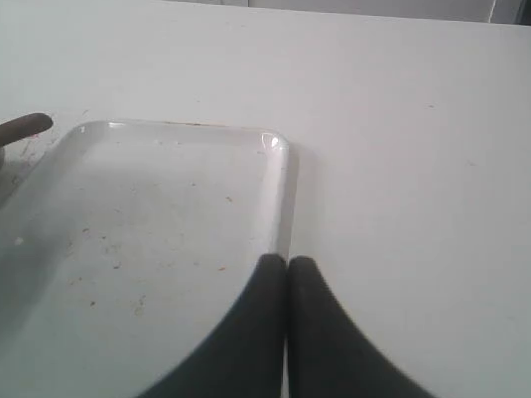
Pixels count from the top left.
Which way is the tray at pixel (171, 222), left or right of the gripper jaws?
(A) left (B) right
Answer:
(A)
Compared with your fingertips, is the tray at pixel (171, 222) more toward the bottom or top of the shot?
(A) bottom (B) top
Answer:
(B)
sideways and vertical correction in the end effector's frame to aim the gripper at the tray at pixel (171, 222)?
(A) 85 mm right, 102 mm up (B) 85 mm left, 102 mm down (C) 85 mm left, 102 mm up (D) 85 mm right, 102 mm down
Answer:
(B)
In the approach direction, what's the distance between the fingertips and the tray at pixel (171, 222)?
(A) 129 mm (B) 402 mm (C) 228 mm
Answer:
(C)
